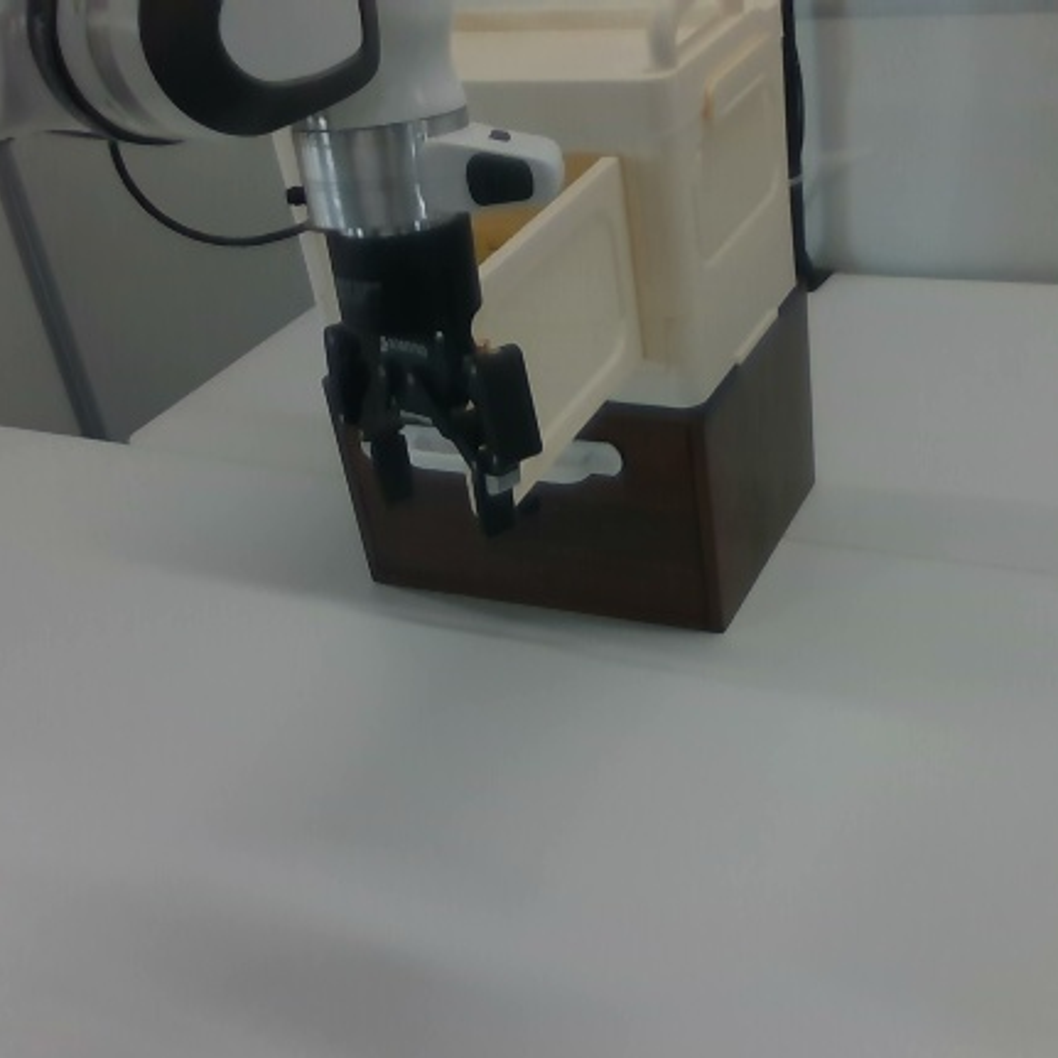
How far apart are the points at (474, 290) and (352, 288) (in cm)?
6.3
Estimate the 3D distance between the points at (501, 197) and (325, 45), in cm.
11.7
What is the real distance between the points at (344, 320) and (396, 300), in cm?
3.9
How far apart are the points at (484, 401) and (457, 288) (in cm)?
6.1
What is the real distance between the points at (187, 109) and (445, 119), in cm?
13.4
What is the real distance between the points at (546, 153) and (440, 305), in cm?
9.2
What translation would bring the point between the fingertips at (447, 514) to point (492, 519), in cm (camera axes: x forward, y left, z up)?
-4.2, -2.7, -0.5
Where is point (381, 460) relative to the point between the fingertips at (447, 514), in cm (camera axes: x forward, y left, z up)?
1.4, 3.9, 3.2
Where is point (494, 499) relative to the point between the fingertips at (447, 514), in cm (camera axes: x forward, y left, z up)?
-5.1, -2.9, 0.5
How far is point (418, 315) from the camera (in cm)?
75.3
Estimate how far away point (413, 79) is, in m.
0.709
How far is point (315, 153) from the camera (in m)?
0.723
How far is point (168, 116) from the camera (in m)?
0.652
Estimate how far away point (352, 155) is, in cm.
71.4
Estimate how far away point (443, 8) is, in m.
0.713
